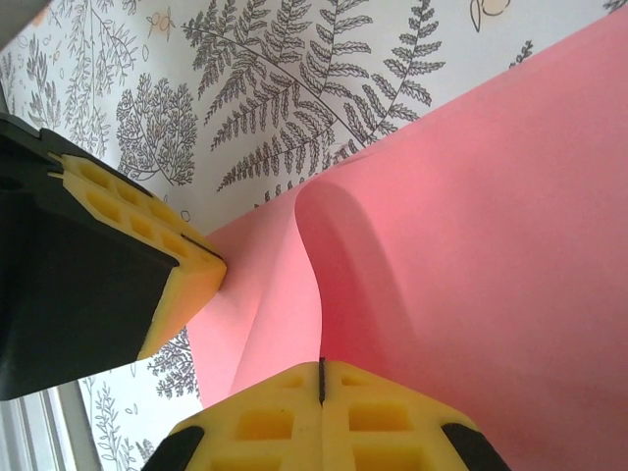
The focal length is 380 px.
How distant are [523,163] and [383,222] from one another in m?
0.039

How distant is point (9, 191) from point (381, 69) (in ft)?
0.332

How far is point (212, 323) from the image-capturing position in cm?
14.8

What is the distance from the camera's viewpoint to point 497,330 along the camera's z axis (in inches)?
3.60

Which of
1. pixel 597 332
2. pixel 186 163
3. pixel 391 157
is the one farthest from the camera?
pixel 186 163

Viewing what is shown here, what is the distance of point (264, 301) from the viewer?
0.134 meters

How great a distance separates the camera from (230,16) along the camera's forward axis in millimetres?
156

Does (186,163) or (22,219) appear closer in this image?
(22,219)

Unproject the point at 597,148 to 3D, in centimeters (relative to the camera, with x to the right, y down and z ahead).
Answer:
(6.3, -1.9, 8.5)

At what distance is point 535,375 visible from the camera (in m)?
0.087

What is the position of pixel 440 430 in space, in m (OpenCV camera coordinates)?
(0.020, 0.031, 0.061)

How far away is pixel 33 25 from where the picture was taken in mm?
268

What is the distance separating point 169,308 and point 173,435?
0.055 meters

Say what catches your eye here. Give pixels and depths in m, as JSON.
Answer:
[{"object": "paper sheet", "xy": [471, 226], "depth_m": 0.097}]

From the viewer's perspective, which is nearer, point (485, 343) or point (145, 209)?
point (485, 343)

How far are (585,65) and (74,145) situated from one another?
0.477 feet

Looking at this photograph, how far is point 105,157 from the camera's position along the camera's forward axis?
201 millimetres

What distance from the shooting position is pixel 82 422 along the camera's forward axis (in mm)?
194
